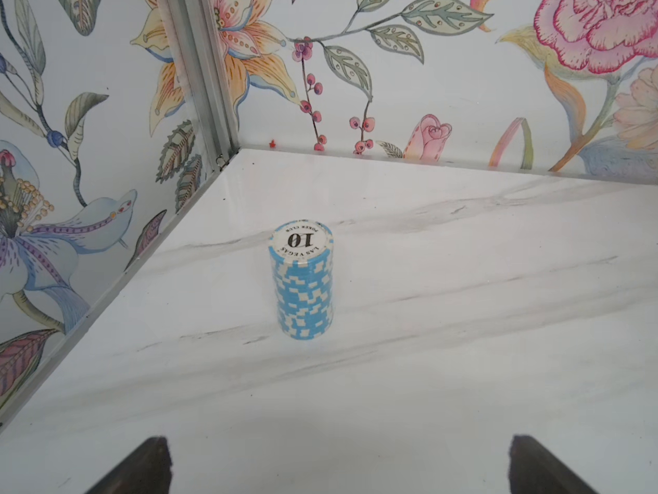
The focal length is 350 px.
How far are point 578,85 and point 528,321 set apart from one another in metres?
0.28

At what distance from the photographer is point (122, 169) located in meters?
0.36

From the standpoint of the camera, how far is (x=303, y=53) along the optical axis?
42.3cm

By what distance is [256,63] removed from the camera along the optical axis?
441mm

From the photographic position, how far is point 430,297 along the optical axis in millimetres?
263

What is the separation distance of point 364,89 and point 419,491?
1.287ft

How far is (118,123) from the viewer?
1.147 ft

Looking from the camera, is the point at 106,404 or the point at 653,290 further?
the point at 653,290

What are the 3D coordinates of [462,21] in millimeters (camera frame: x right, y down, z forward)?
(141, -221, 370)

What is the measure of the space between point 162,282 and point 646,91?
513 millimetres

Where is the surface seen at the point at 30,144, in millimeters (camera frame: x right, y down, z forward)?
(-225, -72, 274)

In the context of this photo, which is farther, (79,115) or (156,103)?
(156,103)

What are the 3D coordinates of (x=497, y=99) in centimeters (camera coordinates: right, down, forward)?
(19.6, -15.9, 40.2)

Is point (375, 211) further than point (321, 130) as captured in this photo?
No

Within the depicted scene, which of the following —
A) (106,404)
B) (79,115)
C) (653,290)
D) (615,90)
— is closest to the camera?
(106,404)

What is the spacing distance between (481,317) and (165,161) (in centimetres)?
37.3

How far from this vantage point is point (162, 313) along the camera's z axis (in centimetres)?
26.4

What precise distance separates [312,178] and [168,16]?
22.6 centimetres

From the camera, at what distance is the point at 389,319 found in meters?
0.25

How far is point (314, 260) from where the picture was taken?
0.20 metres

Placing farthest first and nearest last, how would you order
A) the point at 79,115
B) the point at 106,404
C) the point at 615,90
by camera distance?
the point at 615,90 → the point at 79,115 → the point at 106,404

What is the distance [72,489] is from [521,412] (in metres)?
0.25

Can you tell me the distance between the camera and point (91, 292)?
1.108 feet
